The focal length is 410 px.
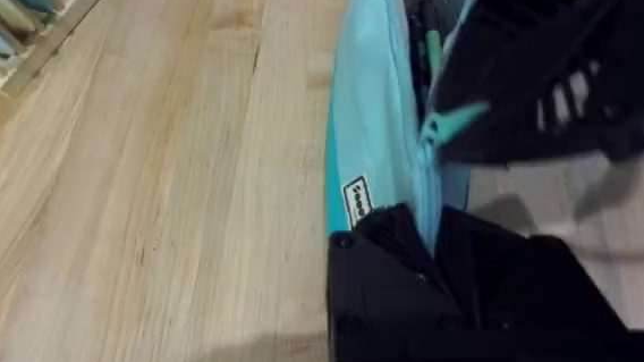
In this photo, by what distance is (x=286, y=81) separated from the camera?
0.330 m

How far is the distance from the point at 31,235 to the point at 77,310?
2.76 inches

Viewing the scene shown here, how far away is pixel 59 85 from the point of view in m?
0.346

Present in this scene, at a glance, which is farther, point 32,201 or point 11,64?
point 11,64

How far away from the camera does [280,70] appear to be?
0.334 metres

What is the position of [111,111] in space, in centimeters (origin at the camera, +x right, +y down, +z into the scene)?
(-16.8, -5.5, 33.1)

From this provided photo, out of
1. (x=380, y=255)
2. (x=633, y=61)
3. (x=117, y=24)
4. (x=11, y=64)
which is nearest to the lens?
(x=633, y=61)

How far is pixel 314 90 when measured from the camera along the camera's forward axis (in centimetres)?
32.4

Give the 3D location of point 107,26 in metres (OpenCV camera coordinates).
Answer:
(-0.192, -0.138, 0.370)

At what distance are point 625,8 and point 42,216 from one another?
1.142ft

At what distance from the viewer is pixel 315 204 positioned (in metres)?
0.284

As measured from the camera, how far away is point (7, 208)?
0.302 meters

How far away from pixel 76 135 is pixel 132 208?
0.278 ft

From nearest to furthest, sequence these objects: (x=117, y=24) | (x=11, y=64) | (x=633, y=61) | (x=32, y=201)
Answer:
(x=633, y=61) < (x=32, y=201) < (x=11, y=64) < (x=117, y=24)

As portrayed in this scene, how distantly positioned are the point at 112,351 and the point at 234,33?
10.16 inches

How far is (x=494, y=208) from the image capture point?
0.274 metres

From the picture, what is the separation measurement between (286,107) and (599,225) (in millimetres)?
229

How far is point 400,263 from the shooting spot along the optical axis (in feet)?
0.487

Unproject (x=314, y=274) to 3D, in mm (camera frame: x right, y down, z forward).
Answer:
(-5, 60, 265)

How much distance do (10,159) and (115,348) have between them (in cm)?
17.7

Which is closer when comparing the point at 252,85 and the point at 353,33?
the point at 353,33

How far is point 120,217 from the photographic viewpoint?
0.292m

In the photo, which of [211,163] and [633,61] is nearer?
[633,61]
